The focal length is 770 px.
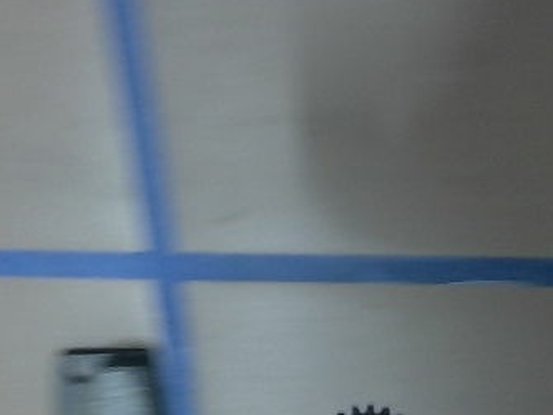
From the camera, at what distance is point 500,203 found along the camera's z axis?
23.9 centimetres

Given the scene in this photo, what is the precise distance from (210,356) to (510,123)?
0.13 metres

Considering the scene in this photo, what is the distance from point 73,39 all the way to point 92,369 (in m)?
0.11

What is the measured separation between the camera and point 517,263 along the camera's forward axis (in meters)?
0.24

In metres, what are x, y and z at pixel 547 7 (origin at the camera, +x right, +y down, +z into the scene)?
(0.078, -0.058, 0.220)

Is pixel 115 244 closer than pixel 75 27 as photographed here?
No

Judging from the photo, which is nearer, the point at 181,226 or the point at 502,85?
the point at 502,85

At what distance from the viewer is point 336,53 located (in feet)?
0.76

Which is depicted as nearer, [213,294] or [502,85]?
[502,85]

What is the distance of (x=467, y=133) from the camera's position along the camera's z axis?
234 millimetres

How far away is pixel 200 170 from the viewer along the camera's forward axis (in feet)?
0.81

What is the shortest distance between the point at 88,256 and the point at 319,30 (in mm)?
107

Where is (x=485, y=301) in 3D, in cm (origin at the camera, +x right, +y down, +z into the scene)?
(6.9, 3.1, 25.0)

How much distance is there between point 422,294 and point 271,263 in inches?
2.00

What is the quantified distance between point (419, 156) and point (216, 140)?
64mm

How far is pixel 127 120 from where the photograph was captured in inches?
9.64

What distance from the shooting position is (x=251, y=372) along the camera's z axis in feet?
0.88

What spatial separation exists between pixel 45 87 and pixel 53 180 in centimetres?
3.0

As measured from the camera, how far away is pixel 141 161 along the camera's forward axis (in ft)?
0.81

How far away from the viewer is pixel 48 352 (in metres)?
0.27

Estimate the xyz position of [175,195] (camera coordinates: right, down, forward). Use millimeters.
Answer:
(-33, -4, 251)
